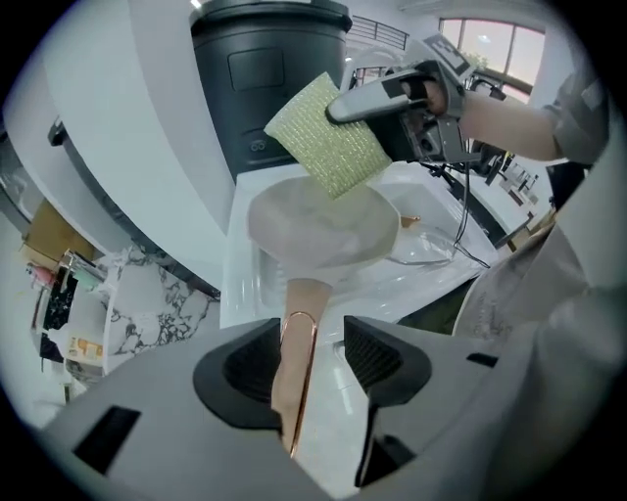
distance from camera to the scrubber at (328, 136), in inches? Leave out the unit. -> 5.2
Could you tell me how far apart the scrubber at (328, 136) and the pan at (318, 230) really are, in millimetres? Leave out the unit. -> 244
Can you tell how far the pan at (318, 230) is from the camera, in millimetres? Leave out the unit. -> 364
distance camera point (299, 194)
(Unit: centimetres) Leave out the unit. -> 37.6
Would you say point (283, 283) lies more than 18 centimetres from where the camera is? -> Yes
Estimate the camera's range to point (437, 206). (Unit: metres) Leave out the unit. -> 0.394
